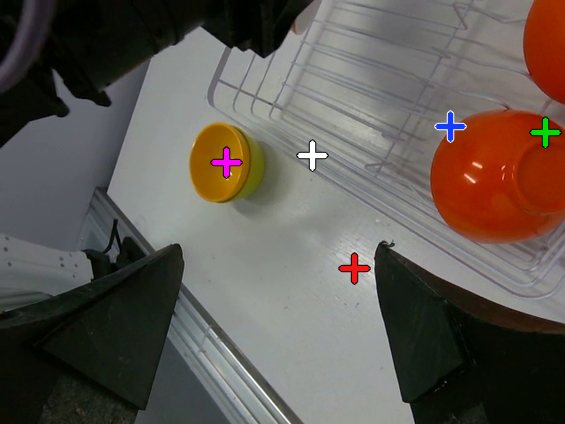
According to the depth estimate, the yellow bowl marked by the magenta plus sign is 520 millimeters from the camera.
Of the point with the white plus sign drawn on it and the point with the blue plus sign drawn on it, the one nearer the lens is the point with the blue plus sign drawn on it.
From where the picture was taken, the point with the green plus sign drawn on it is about 238 millimeters away.
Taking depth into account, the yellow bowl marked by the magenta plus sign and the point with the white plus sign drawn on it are 134 millimeters apart.
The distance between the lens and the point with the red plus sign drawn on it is 423 millimeters.
